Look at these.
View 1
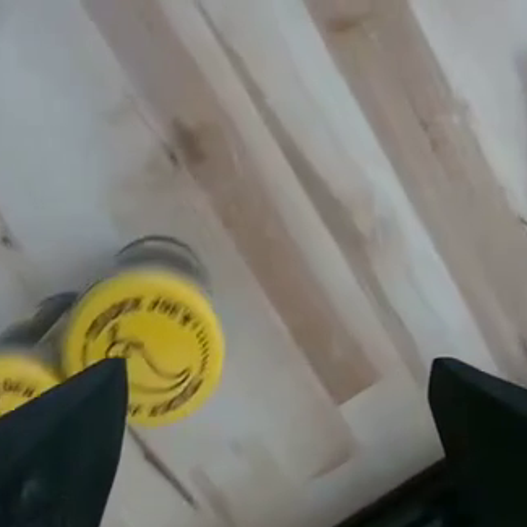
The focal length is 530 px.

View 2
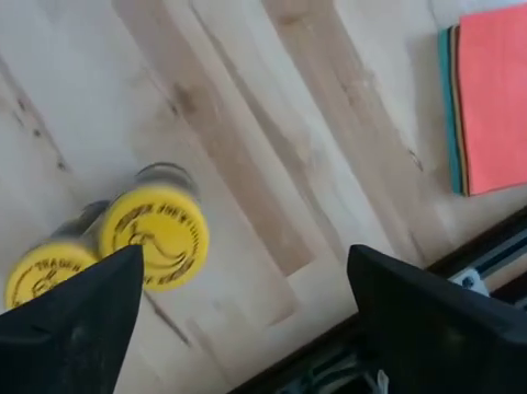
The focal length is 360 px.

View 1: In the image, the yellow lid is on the left.
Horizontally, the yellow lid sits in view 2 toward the left.
